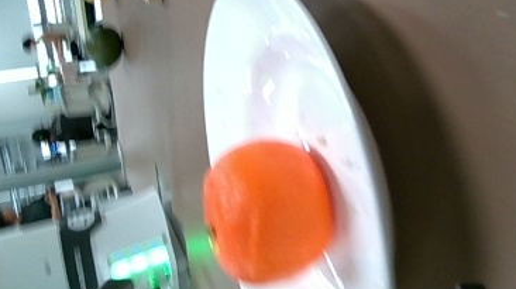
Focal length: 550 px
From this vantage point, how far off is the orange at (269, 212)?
24.3 cm.
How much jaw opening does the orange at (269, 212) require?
6.0 cm.
